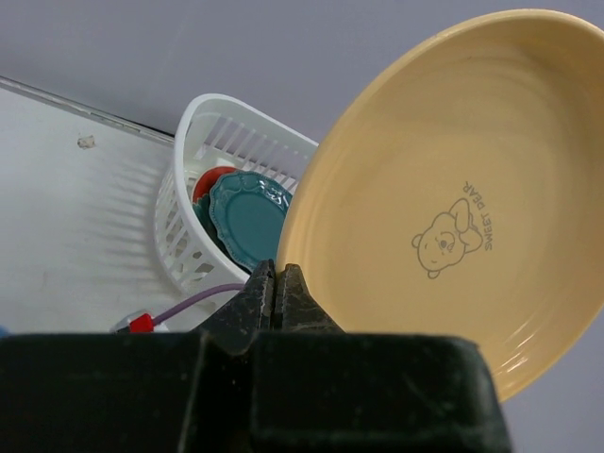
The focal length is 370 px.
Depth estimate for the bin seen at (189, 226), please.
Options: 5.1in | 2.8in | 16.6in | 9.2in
16.6in
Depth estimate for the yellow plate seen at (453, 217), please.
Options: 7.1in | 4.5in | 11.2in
7.1in
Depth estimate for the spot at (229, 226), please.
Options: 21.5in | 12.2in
21.5in
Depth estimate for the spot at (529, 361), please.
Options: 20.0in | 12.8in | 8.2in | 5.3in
8.2in
